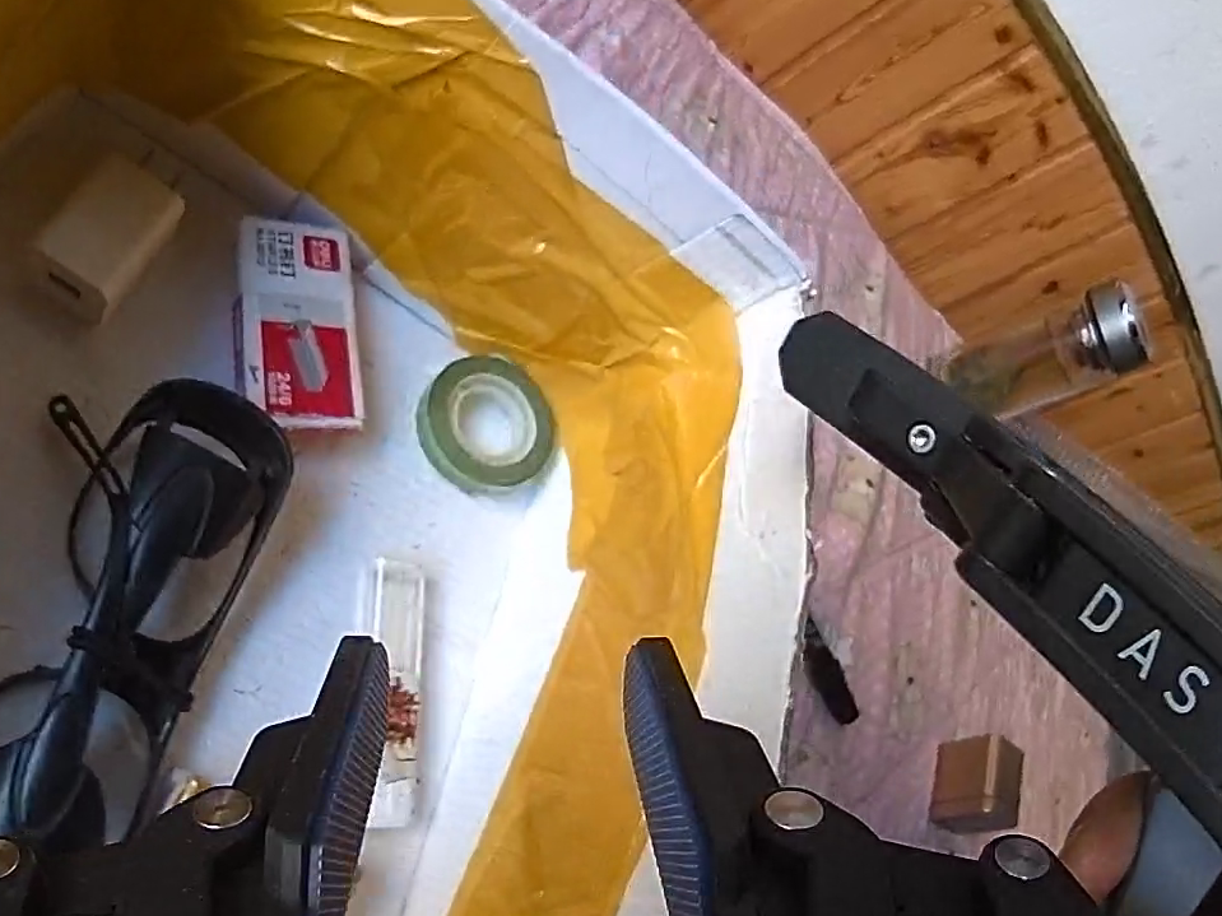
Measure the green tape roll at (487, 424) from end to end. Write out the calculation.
Actual size ≈ 5.0 cm
Edges: (459, 359), (511, 492)
Apparent size = √((511 − 459)² + (492 − 359)²) = 143 px
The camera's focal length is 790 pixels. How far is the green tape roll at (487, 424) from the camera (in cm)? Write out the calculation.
Distance = focal length × actual size / apparent size = 790 × 5.0 / 143 = 27.6 cm
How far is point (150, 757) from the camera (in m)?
0.176
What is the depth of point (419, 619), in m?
0.243
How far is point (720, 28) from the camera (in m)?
0.508
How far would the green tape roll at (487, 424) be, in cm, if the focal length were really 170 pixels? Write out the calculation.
Distance = focal length × actual size / apparent size = 170 × 5.0 / 143 = 5.9 cm
